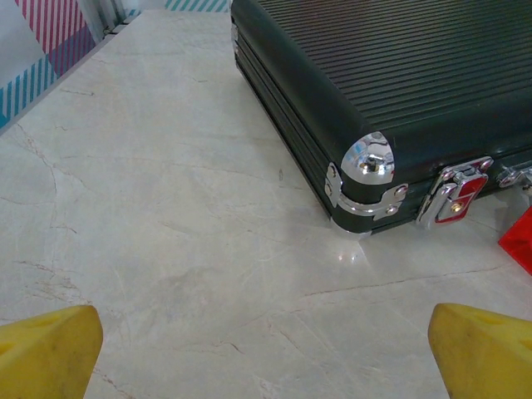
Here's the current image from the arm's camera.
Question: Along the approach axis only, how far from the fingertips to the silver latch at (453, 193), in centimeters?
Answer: ~6.2 cm

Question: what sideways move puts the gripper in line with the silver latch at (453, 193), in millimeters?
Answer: 84 mm right

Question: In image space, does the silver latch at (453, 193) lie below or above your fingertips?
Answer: above

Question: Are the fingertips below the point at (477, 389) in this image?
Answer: no

